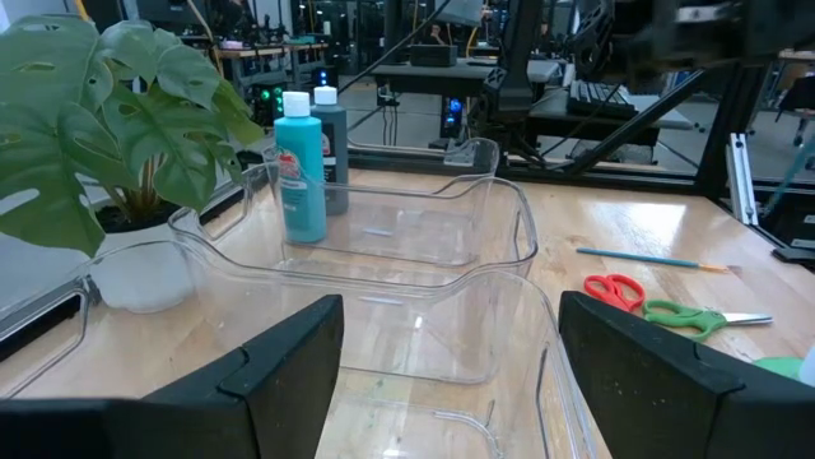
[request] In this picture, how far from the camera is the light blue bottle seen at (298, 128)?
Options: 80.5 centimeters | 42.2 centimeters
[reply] 42.2 centimeters
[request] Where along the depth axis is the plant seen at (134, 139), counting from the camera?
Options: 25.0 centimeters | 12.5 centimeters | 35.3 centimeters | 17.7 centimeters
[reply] 25.0 centimeters
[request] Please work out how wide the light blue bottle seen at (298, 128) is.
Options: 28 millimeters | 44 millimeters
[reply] 44 millimeters
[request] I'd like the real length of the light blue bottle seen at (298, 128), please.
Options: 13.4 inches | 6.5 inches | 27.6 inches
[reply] 6.5 inches
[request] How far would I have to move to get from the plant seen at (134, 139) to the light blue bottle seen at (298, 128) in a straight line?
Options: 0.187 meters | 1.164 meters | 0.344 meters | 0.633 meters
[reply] 0.187 meters
